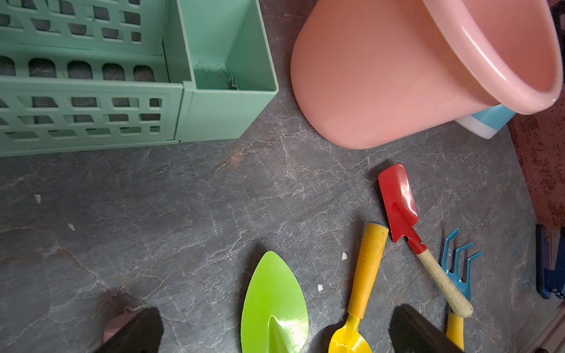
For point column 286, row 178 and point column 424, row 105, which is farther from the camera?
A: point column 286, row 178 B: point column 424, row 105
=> A: point column 286, row 178
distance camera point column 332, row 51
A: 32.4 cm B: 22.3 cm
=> B: 22.3 cm
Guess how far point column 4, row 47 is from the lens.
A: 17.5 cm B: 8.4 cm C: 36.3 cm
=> A: 17.5 cm
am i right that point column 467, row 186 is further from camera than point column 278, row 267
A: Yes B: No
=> A: Yes
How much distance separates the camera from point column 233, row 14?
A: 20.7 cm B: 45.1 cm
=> A: 20.7 cm
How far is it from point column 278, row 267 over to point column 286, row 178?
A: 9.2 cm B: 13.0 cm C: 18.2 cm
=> A: 9.2 cm
